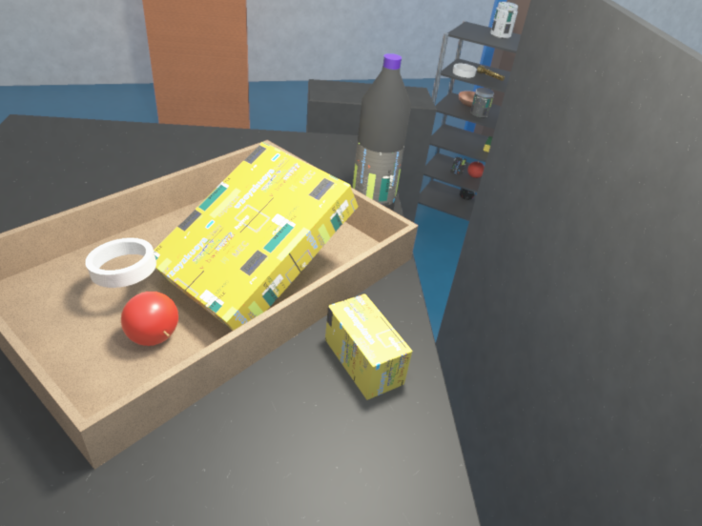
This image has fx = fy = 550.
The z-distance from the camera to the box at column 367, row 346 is 72.9 cm.
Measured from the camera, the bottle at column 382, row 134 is 96.2 cm away.
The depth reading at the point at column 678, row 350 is 71.4 cm.
